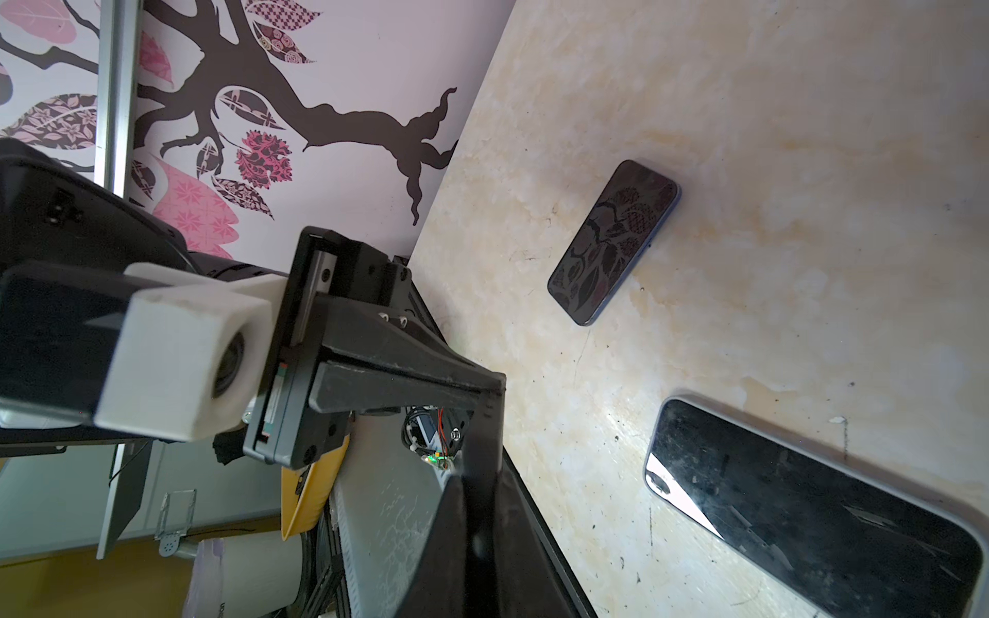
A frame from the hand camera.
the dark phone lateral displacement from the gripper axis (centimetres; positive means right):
13.2
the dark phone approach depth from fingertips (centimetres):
25.0
